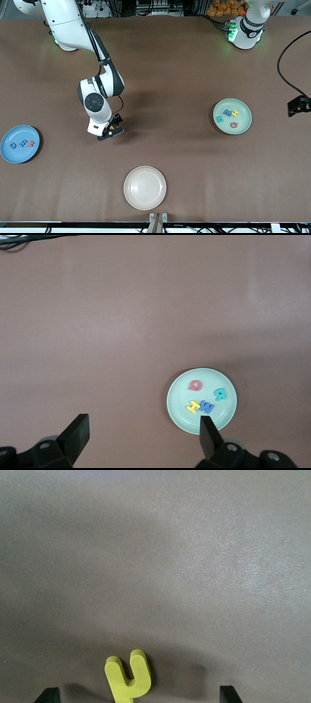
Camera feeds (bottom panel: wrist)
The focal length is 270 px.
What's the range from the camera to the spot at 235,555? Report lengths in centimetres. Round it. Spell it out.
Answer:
Fifteen centimetres.
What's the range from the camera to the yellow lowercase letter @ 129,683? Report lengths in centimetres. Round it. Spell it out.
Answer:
Fifteen centimetres.
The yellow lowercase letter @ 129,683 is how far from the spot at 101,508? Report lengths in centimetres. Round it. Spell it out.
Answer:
Ten centimetres.
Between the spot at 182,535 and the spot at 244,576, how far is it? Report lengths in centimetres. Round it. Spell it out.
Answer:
Four centimetres.
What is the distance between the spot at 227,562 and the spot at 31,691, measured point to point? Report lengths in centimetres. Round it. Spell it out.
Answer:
Fourteen centimetres.
